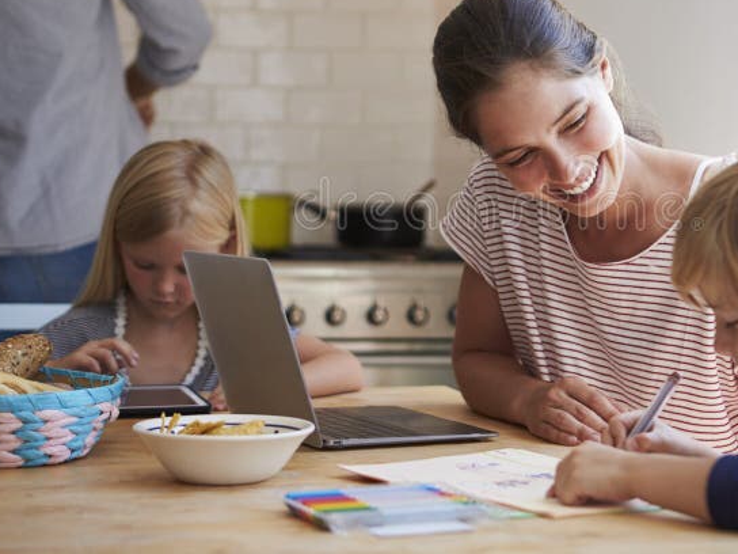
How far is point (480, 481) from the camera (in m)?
1.484
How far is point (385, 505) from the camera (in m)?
1.287
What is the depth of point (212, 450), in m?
1.433
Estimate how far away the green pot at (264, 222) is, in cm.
414.8
